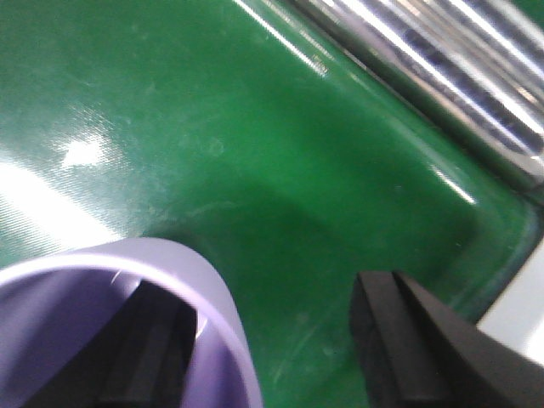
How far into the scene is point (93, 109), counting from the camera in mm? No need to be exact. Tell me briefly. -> 185 millimeters or so.
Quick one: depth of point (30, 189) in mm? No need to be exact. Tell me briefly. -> Around 183 millimeters.
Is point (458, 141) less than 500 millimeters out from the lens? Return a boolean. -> true
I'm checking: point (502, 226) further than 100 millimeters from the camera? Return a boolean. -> true
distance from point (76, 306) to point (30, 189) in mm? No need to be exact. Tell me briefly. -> That's roughly 59 millimeters.
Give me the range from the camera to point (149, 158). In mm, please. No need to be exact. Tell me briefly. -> That's 188 millimeters.
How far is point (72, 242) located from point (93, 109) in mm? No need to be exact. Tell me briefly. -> Around 60 millimeters.
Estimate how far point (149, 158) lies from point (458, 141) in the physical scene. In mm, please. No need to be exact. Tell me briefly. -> Estimated: 150 millimeters.
